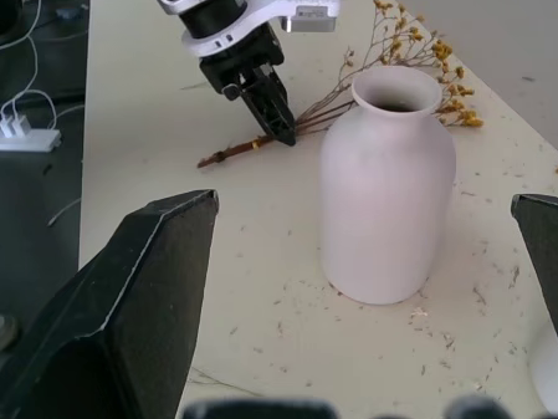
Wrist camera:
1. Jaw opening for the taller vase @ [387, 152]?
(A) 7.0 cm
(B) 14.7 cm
(A)
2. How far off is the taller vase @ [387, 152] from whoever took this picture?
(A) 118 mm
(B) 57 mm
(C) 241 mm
(C)
